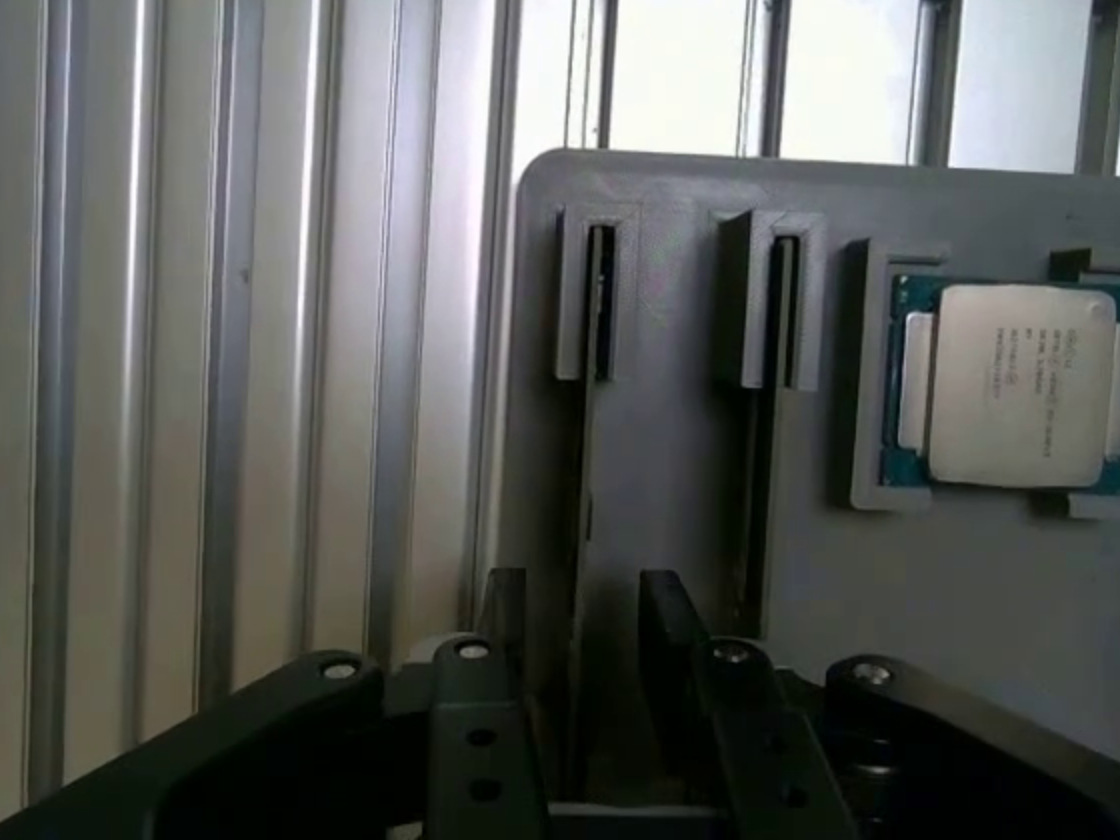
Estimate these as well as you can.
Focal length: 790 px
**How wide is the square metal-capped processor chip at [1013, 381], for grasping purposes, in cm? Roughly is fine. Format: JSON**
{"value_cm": 4}

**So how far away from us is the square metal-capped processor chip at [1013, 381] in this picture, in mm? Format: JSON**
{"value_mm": 162}

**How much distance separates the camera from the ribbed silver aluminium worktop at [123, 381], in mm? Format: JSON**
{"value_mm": 183}

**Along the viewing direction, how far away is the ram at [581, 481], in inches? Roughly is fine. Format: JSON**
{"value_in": 7}

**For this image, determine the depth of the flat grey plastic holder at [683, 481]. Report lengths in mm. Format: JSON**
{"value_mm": 177}

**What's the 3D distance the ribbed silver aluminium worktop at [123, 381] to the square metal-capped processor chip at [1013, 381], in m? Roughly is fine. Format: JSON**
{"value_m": 0.20}

